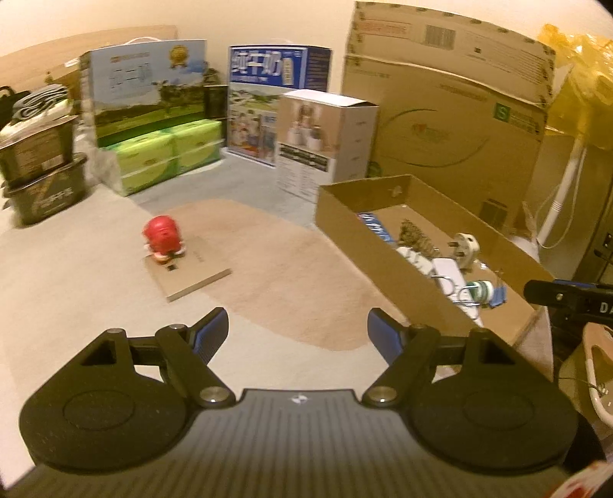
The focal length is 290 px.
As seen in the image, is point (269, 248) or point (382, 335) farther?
point (269, 248)

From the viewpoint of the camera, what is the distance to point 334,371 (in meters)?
0.24

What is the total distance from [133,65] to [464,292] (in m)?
0.68

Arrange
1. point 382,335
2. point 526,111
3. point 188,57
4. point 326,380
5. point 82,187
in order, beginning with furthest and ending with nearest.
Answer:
point 188,57
point 82,187
point 526,111
point 326,380
point 382,335

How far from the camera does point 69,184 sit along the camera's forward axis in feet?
1.36

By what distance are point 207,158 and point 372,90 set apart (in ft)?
1.26

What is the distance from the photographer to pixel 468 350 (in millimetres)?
74

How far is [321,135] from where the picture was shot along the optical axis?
0.43 meters

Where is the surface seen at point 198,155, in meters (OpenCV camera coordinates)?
(-0.219, -0.190, 0.582)

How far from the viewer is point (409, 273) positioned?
0.29m

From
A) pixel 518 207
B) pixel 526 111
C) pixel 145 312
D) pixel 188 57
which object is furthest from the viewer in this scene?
pixel 188 57

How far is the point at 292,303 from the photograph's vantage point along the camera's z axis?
312 mm

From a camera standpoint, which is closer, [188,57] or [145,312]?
[145,312]

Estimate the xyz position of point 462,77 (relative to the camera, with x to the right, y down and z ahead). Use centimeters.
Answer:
(27.6, -27.6, 36.3)

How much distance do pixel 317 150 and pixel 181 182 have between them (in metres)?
0.28

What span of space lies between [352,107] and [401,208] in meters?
0.21

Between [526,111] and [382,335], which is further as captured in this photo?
[526,111]

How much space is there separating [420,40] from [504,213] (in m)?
0.35

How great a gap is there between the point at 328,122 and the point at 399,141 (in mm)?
161

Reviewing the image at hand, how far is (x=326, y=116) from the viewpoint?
0.41m

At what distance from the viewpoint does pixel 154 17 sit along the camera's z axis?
47.20 inches

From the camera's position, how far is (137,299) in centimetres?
28.7

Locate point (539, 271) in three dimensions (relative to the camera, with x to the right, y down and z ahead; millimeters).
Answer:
(350, 43, 303)
